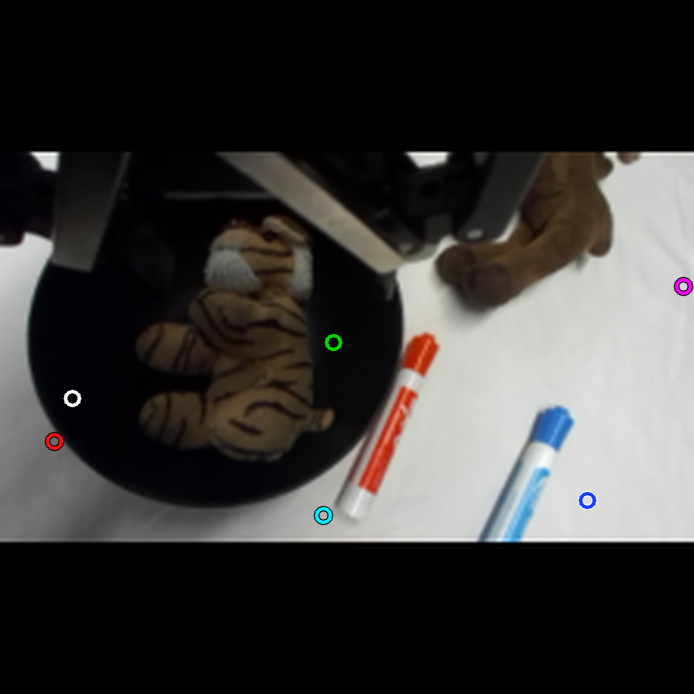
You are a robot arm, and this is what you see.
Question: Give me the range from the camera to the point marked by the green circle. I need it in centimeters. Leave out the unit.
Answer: 23.1

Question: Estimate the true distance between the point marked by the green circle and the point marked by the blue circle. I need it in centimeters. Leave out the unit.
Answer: 19.8

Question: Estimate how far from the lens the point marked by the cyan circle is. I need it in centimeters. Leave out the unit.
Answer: 22.3

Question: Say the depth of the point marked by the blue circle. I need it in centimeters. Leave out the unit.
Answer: 24.7

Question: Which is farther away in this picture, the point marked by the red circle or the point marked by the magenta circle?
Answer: point marked by the magenta circle

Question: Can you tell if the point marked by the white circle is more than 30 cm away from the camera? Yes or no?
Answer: No.

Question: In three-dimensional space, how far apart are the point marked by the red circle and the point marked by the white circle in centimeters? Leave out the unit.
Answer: 6.3

